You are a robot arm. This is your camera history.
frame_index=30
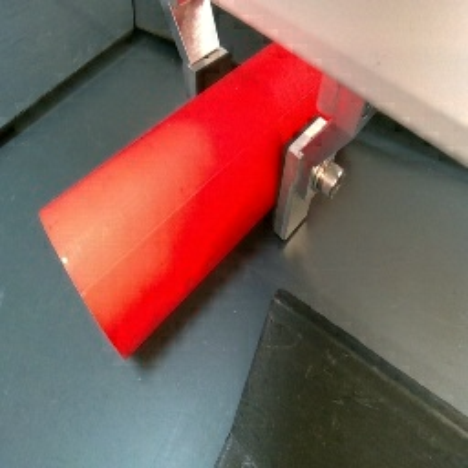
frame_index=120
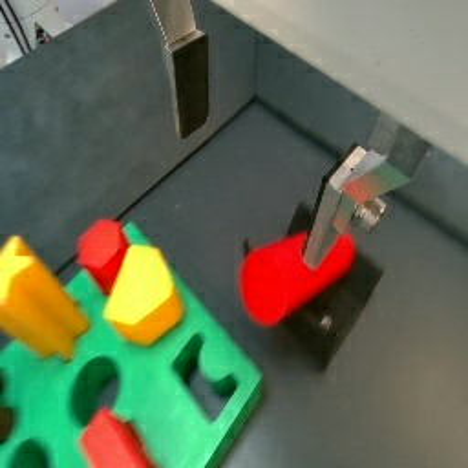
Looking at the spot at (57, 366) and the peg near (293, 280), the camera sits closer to the peg near (293, 280).
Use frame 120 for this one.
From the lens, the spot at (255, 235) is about 0.412 m away.
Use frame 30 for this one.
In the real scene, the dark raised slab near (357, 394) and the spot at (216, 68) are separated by 0.126 m, point to point.
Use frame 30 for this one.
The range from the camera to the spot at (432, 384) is 0.104 m.
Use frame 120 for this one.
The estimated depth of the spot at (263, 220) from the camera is 0.421 m.
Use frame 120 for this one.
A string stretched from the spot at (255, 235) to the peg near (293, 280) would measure 0.178 m.
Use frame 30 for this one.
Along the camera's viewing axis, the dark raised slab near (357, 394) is 0.075 m out.
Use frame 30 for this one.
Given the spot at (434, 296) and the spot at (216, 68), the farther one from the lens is the spot at (216, 68).
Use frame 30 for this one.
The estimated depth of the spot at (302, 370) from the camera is 0.081 m.
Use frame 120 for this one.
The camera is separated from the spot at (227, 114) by 0.523 m.
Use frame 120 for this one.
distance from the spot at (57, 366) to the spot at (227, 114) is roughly 0.394 m
